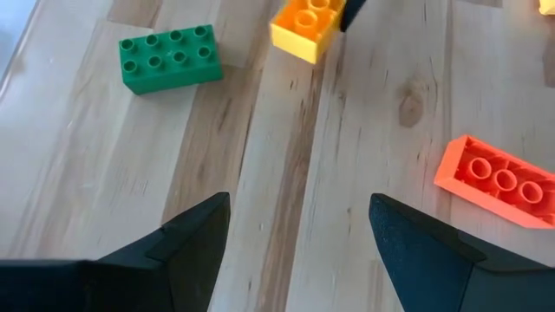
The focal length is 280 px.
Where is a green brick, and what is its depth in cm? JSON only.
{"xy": [169, 57], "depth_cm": 18.3}
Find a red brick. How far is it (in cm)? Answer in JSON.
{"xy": [503, 177], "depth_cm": 17.1}
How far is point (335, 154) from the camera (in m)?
0.191
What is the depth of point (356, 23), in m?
0.214
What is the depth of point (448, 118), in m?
0.198
